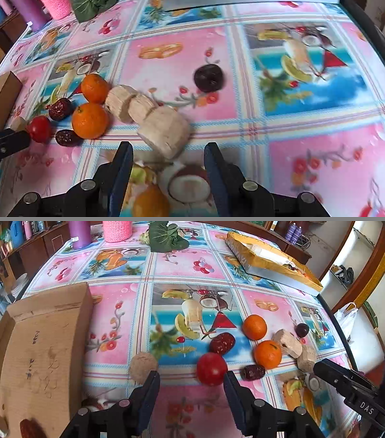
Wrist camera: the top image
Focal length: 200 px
(1) To pick up the plum at (208, 77), how wide is it across? Report lengths in cm. Roughly is fine. Answer in a sentence.
Solution: For the plum at (208, 77), the width is 3 cm.
